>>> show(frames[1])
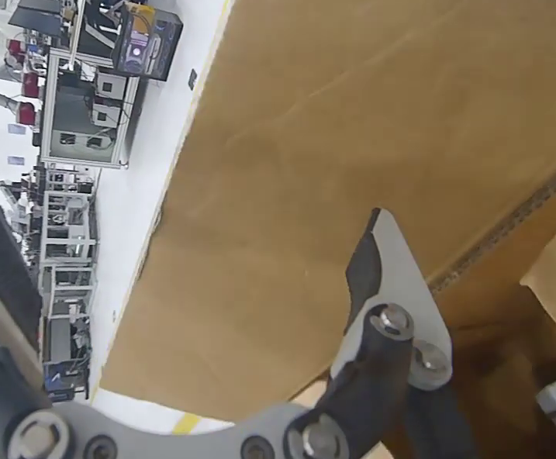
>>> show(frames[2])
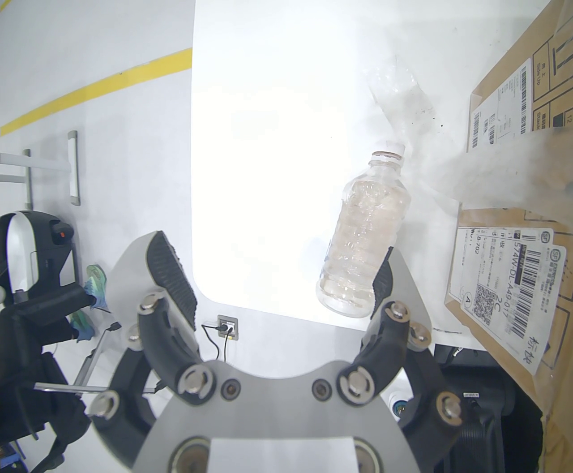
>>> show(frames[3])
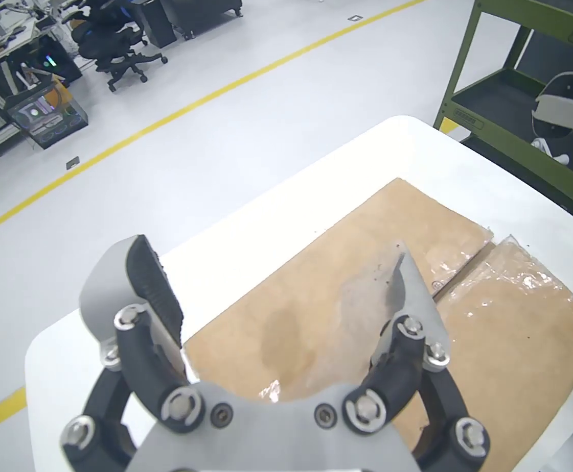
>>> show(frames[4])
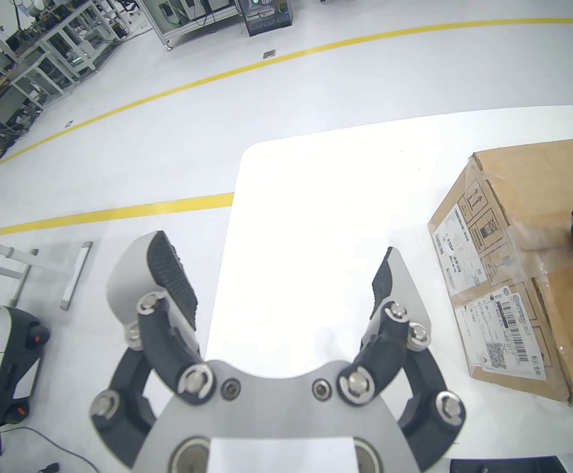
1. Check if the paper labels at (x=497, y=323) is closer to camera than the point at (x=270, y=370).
yes
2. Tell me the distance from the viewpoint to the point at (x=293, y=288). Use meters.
0.38
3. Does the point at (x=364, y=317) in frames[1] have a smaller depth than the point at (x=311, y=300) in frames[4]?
yes
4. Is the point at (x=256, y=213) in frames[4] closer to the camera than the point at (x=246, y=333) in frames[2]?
yes
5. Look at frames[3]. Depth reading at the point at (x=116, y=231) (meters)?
1.37
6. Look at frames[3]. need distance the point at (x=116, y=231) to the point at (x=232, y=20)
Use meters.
3.00
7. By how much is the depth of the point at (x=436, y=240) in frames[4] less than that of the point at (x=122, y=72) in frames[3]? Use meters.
2.02
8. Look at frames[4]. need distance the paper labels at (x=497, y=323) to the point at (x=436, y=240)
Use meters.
0.15
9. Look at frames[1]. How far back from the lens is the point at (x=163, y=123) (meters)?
2.67
